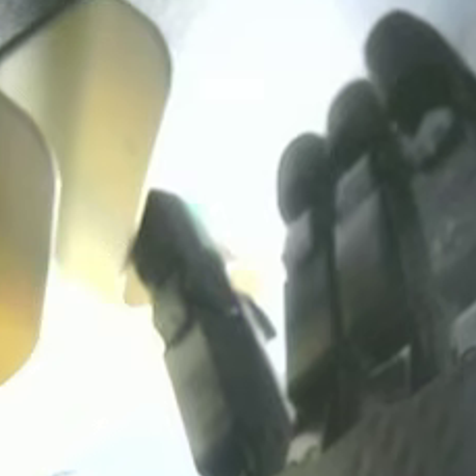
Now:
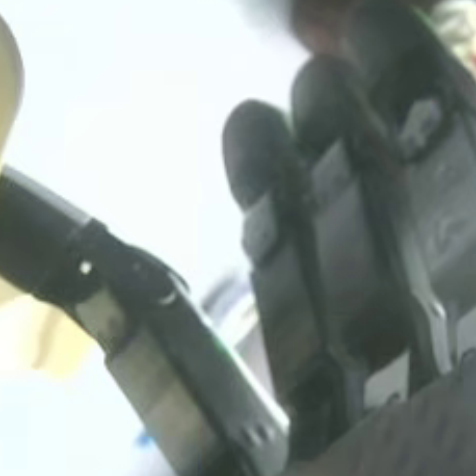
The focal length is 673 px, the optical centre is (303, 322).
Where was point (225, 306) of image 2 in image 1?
hidden
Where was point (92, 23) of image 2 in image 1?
[265, 184]
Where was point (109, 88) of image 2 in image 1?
[260, 227]
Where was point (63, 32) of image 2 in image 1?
[247, 190]
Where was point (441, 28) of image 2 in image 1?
out of view
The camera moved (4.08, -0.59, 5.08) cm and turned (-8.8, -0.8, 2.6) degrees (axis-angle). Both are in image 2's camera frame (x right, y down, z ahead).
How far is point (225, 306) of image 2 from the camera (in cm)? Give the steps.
Same point in image 1: hidden, so can't triangulate
Depth: about 39.8 cm
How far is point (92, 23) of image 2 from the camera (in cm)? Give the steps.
Same point in image 1: (265, 184)
Lens distortion: small
Without the rotation = (265, 184) rotated by (8.8, 0.8, -2.6) degrees = (264, 74)
Shift in x = 264 - 92 = 172 px
Pixels from centre = 264 - 303 = -39 px
Depth = (focal length * move right - pixels from centre * move ahead) / shift = (673 * 4.08 - (-39) * 5.08) / 172 = (2745.84 - (-198.12)) / 172 = 2943.96 / 172 = 17.1 cm
